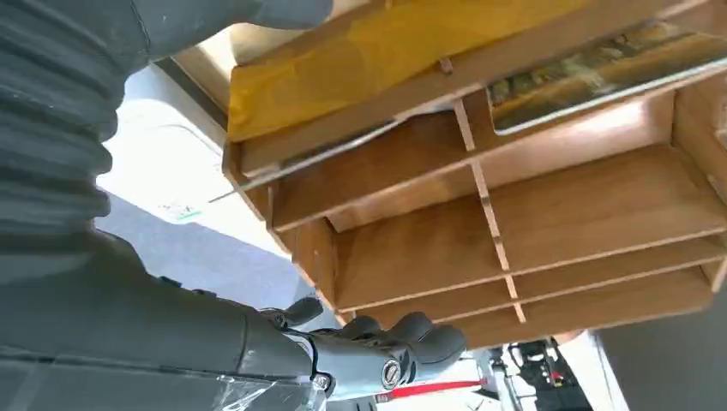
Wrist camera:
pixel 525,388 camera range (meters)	1.92
